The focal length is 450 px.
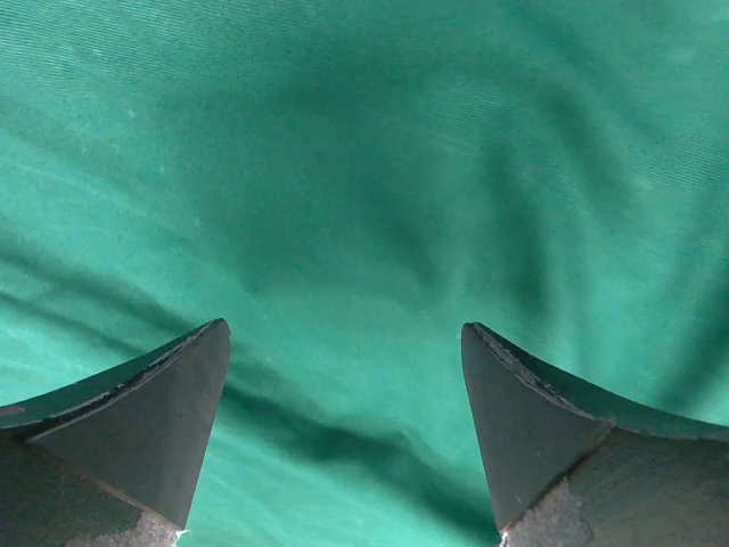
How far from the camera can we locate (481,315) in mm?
162

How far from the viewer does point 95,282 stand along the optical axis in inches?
6.55

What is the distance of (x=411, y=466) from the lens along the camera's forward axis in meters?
0.24

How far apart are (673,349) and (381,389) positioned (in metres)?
0.11

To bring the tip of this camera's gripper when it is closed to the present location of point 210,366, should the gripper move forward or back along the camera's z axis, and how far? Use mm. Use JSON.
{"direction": "back", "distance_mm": 20}

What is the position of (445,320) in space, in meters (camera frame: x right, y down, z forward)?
(0.031, 0.015, 0.165)

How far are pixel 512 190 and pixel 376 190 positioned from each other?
3.9 cm

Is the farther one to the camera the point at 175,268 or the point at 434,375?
the point at 434,375

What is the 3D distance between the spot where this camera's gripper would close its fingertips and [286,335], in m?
0.04

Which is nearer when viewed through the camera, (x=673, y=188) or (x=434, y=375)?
(x=673, y=188)

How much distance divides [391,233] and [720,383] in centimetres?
14.6

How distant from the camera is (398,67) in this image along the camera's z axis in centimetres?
11.0

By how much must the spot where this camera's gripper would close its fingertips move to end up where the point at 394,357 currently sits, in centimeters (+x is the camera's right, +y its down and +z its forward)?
(1.8, 1.4, 3.0)

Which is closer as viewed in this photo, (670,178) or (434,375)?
(670,178)

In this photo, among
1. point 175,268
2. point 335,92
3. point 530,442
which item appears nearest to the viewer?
point 530,442

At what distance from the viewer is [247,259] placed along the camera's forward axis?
0.504ft

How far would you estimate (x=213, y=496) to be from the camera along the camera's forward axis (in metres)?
0.28

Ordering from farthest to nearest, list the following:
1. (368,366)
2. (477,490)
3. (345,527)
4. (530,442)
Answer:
(345,527) > (477,490) > (368,366) > (530,442)

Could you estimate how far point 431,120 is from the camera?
118 mm

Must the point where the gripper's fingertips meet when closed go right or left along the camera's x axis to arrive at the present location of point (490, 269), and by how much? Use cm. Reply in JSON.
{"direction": "right", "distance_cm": 4.7}

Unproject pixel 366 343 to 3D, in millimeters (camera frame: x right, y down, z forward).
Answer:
(2, 25, 175)

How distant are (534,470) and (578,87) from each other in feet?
0.30

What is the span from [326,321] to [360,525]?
0.623ft

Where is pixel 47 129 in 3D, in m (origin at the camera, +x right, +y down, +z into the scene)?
(-0.091, -0.043, 0.128)

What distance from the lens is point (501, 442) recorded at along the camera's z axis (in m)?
0.11

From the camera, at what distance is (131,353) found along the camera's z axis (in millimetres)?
192
